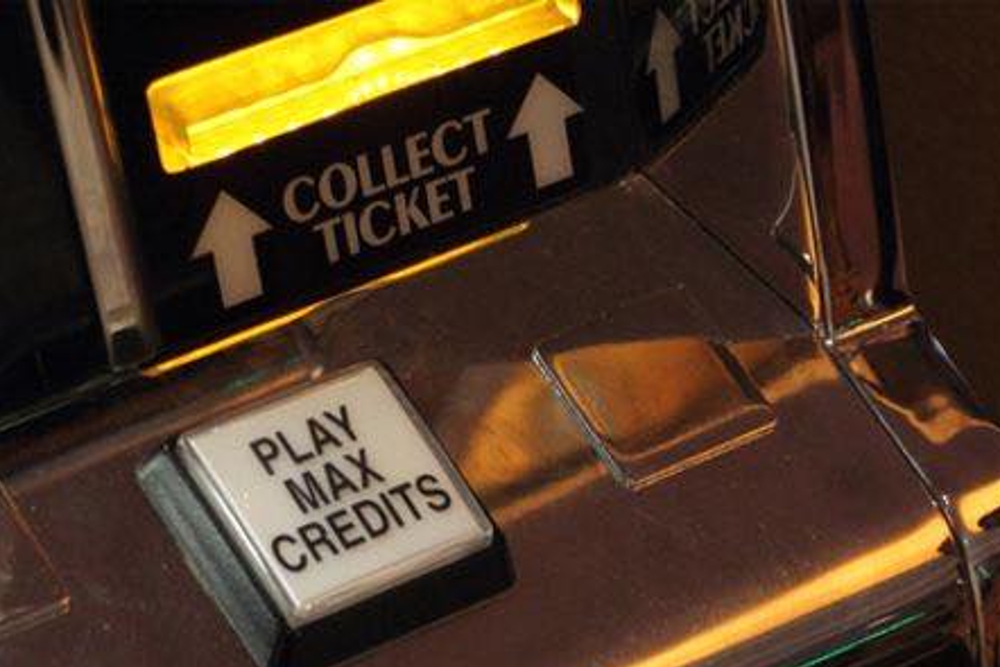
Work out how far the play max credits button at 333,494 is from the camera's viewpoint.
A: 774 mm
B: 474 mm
A
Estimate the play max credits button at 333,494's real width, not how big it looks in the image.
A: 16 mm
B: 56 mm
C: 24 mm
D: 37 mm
B
